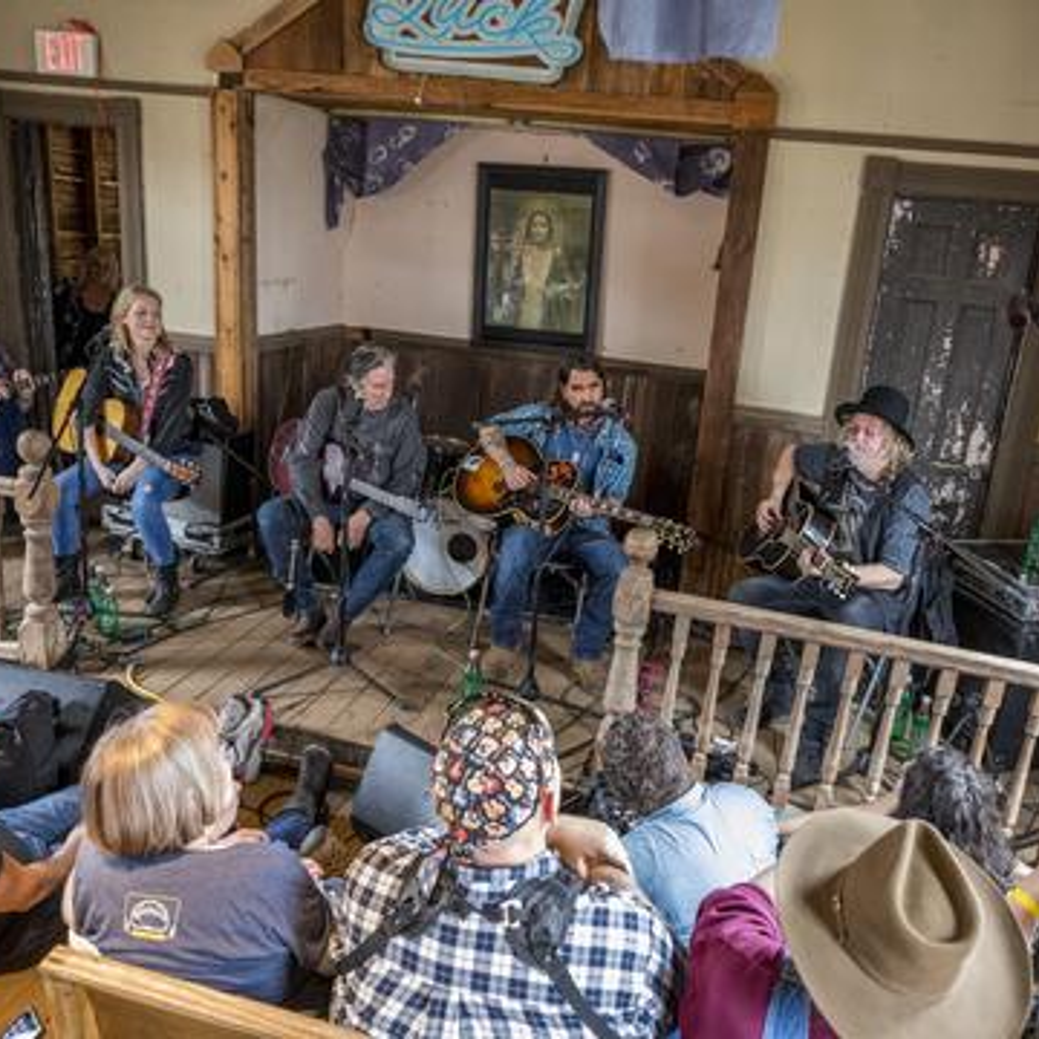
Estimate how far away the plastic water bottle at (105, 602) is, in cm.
396.5
